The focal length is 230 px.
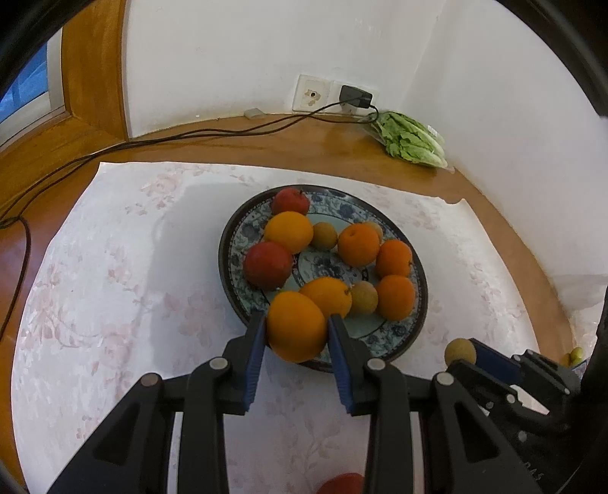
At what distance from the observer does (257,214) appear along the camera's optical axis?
19.5cm

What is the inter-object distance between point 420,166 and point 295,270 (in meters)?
0.42

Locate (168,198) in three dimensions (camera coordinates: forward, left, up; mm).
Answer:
(206, 127, 63)

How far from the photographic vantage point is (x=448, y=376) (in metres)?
0.06

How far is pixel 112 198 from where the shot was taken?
0.620ft

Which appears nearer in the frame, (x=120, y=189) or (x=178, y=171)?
(x=120, y=189)

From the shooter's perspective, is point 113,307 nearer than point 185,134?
Yes

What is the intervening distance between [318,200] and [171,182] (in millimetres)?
162

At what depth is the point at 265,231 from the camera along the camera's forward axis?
0.548 feet

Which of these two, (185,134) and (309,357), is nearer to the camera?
(309,357)

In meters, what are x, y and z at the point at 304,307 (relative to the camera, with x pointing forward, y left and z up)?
(0.114, -0.006, -0.023)

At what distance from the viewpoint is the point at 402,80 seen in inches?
18.97

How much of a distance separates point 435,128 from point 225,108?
1.942 ft

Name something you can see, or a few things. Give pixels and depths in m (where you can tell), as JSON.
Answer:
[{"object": "lettuce", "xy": [412, 141], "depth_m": 0.393}, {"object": "cloth", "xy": [114, 285], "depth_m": 0.139}, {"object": "table", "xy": [266, 141], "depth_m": 0.330}, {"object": "cable", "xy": [190, 135]}, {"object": "plate", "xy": [228, 251], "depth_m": 0.163}]

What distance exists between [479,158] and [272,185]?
0.61m

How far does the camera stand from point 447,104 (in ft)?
1.48

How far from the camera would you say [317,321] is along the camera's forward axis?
0.11m

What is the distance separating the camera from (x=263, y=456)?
10.0 centimetres
